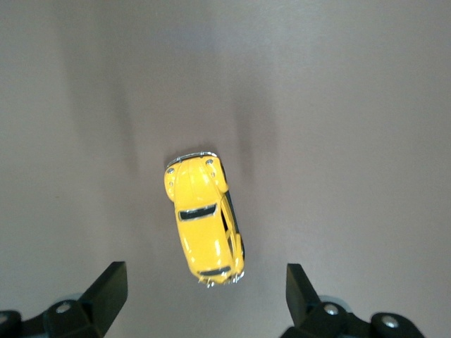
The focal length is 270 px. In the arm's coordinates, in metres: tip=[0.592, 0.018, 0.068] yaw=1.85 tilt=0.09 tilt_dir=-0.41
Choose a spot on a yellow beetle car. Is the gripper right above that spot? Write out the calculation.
Yellow beetle car: at (196, 186)
Where the gripper would land: (214, 243)
Error right in the image ≈ -0.013 m
Error up in the image ≈ 0.041 m
Image right, in the arm's axes = (cos(yaw), sin(yaw)) = (cos(1.85), sin(1.85)) = (-0.276, 0.961)
Image up, in the arm's axes = (-sin(yaw), cos(yaw)) = (-0.961, -0.276)
Move = error right × image right + error up × image up = -0.013 × (-0.276, 0.961) + 0.041 × (-0.961, -0.276) = (-0.036, -0.024) m
New position = tip + move = (0.592, 0.018) + (-0.036, -0.024) = (0.556, -0.006) m
Distance to move = √((-0.036)² + (-0.024)²) = 0.043 m
Lined up (within 0.02 m)? 0.043 ≥ 0.02, so no
